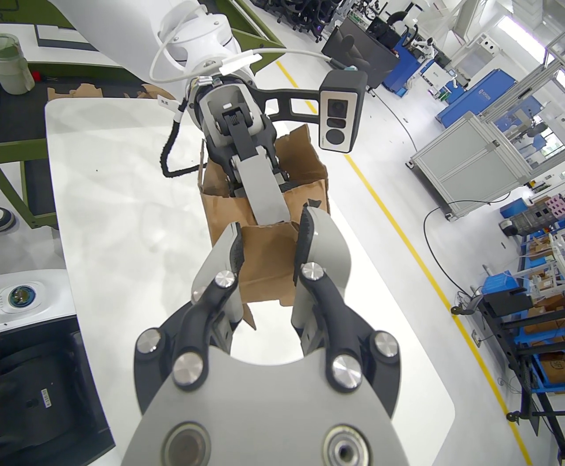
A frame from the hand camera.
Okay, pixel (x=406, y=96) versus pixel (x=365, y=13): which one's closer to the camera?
Pixel (x=365, y=13).
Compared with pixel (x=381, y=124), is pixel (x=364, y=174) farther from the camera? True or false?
False.
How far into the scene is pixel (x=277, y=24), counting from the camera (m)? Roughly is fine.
Approx. 3.2 m.
